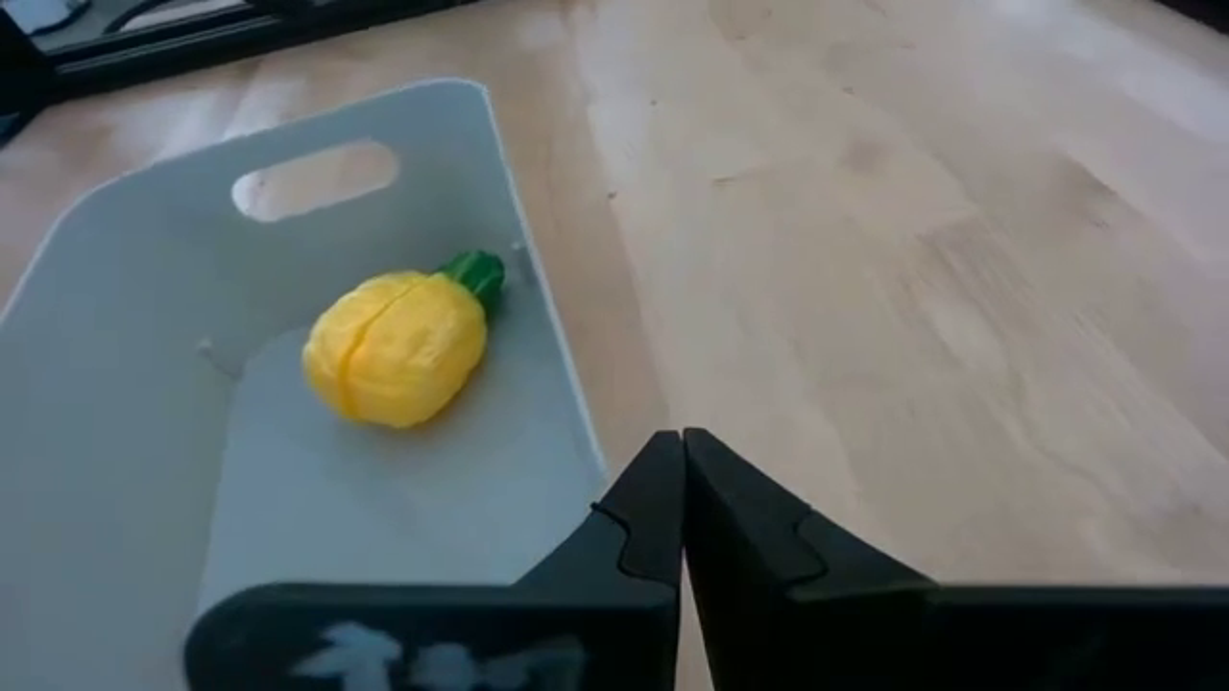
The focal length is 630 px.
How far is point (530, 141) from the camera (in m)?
0.333
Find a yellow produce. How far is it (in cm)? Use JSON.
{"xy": [394, 346], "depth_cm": 20.0}
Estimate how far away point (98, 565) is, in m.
0.167
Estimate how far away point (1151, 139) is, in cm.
25.4
